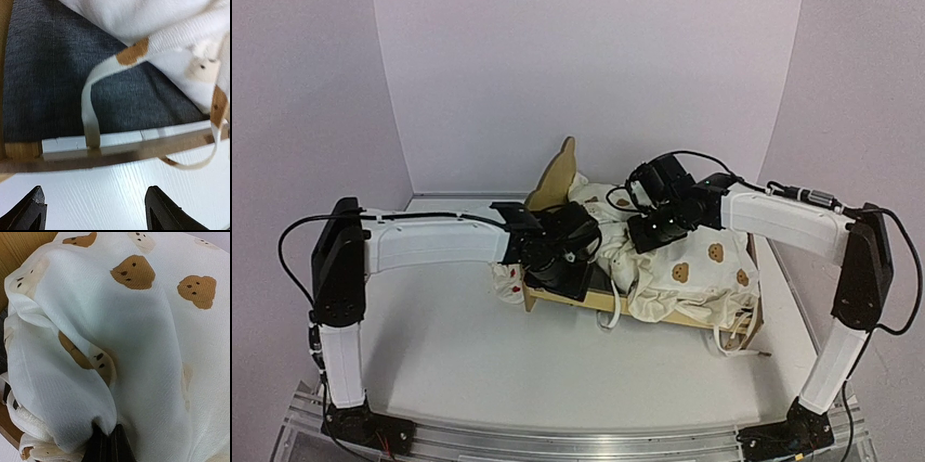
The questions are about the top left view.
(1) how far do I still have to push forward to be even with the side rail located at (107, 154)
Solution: 0.030 m
